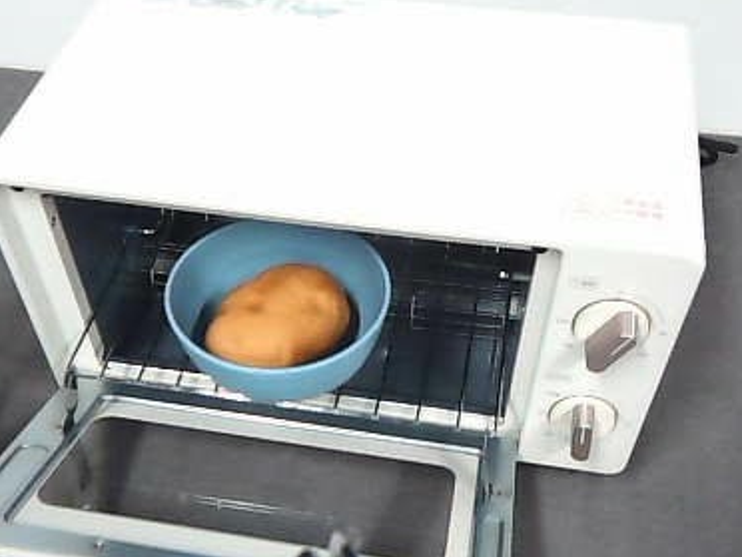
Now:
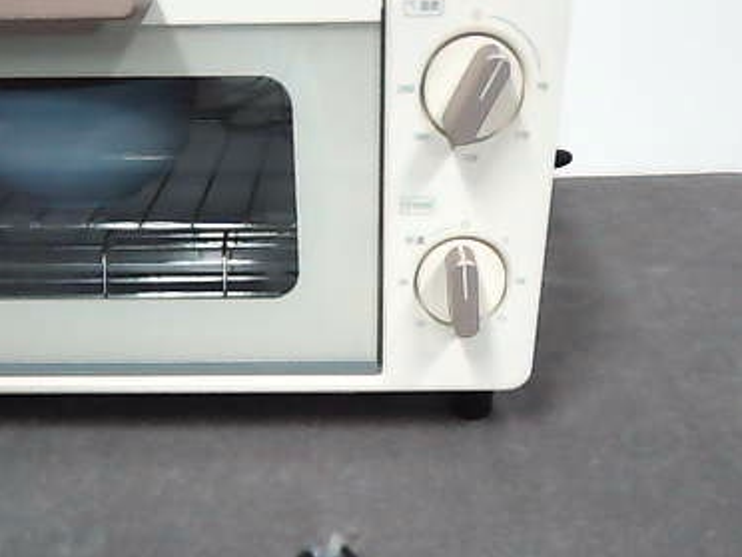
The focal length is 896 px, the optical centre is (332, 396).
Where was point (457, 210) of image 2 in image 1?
[587, 383]
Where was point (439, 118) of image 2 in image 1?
[582, 341]
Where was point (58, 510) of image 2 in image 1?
[293, 516]
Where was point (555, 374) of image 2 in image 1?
[652, 427]
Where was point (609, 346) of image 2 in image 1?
[704, 400]
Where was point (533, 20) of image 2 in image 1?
[663, 301]
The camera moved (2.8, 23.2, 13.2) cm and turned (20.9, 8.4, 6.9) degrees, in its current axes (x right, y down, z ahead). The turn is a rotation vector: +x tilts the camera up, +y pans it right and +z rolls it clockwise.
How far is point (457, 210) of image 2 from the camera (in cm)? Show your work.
Match in image 1: (587, 383)
Lens distortion: small
Without the rotation = (587, 383) rotated by (-20.9, -8.4, -6.9) degrees = (476, 694)
Parallax in y = 694 - 210 = 484 px
Pixels from centre = 694 - 396 = 298 px
Depth = (focal length · move down - pixels from centre · move ahead) / parallax = (896 · 23.2 - 298 · 13.2) / 484 = (20787.2 - 3933.6) / 484 = 16853.6 / 484 = 34.8 cm
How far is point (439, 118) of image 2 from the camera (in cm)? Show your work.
Match in image 1: (582, 341)
Lens distortion: small
Without the rotation = (582, 341) rotated by (-20.9, -8.4, -6.9) degrees = (463, 650)
Parallax in y = 650 - 118 = 532 px
Pixels from centre = 650 - 396 = 254 px
Depth = (focal length · move down - pixels from centre · move ahead) / parallax = (896 · 23.2 - 254 · 13.2) / 532 = (20787.2 - 3352.8) / 532 = 17434.4 / 532 = 32.8 cm
